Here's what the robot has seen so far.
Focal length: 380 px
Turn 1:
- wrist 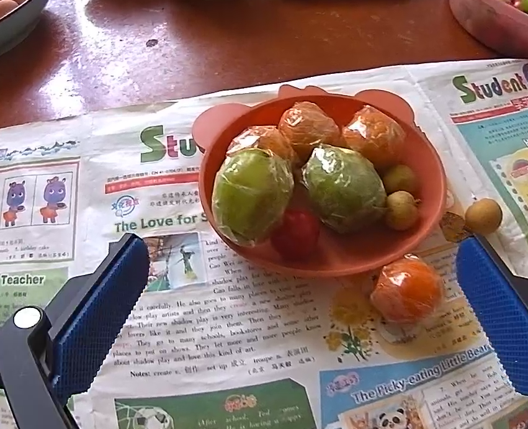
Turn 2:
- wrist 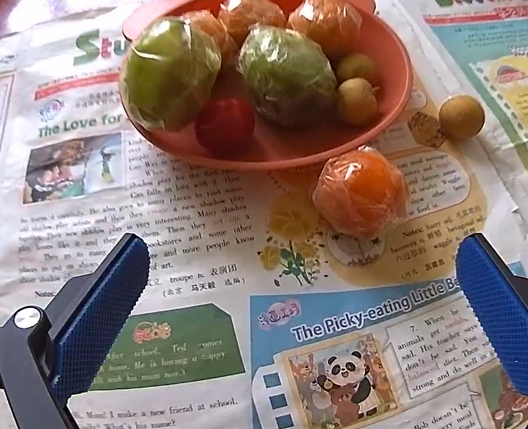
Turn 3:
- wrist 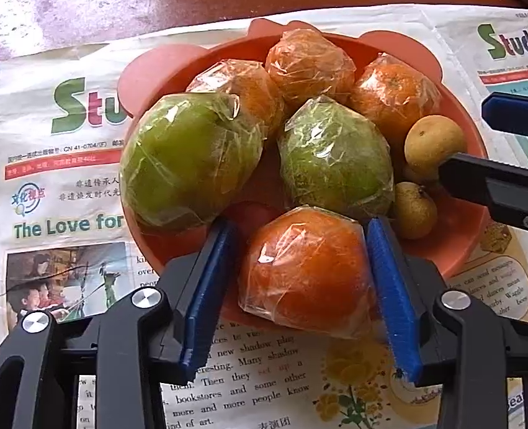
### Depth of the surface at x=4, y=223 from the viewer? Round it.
roughly 15 cm

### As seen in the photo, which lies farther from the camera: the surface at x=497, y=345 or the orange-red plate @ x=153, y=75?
the orange-red plate @ x=153, y=75

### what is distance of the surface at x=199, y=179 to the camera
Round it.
roughly 11 cm

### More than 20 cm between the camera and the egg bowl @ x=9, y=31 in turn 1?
yes

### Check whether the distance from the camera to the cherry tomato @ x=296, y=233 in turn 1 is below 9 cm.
no

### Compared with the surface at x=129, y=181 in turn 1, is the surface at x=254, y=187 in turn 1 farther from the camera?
no

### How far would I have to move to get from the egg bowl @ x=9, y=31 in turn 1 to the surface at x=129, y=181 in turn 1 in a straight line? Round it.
roughly 24 cm

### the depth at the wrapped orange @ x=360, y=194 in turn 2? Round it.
roughly 15 cm

